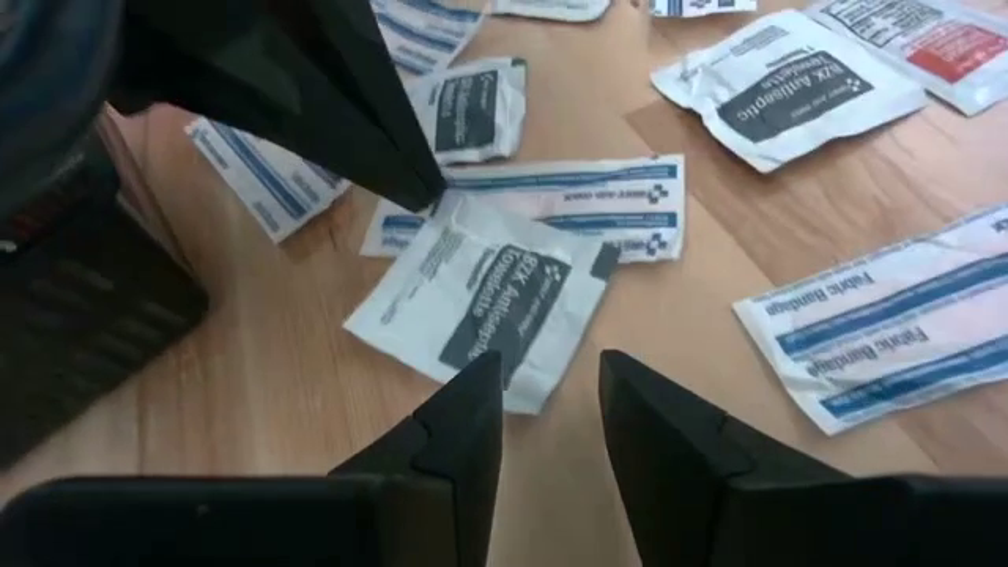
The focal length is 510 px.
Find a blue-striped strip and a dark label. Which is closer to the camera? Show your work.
Blue-striped strip: at (978, 361), depth ≈ 10.2 cm
Dark label: at (813, 84), depth ≈ 14.4 cm
Depths: 10.2 < 14.4
Closer to the camera: blue-striped strip
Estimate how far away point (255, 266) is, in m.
0.162
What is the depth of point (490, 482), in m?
0.085
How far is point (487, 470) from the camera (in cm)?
8.3
